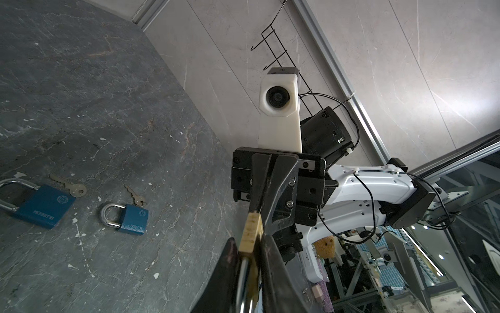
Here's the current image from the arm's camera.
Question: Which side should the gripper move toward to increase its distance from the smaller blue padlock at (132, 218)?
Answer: right

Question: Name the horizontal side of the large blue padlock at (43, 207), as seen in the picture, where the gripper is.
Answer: right

